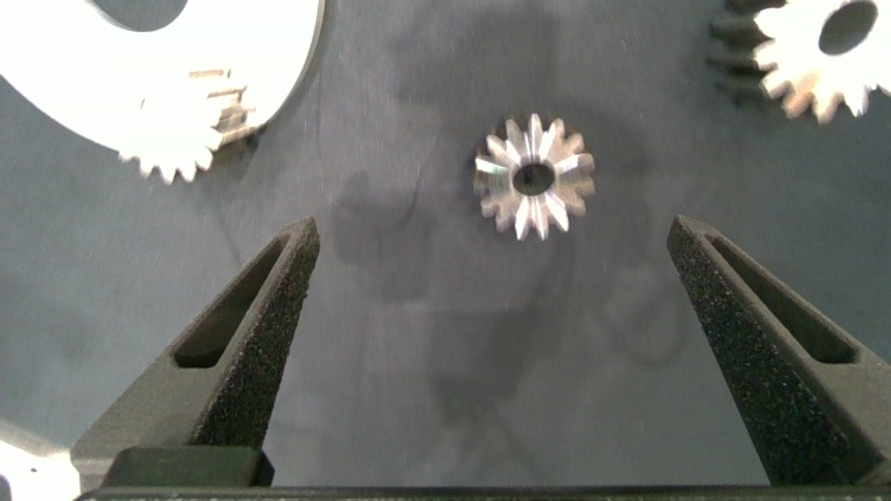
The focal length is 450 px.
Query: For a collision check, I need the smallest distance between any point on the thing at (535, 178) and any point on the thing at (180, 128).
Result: approx. 8.2 cm
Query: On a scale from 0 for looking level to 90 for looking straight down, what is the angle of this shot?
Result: approx. 66 degrees
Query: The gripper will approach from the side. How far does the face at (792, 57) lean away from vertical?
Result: approx. 86 degrees
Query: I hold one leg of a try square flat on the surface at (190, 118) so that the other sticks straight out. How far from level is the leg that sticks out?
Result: approx. 69 degrees
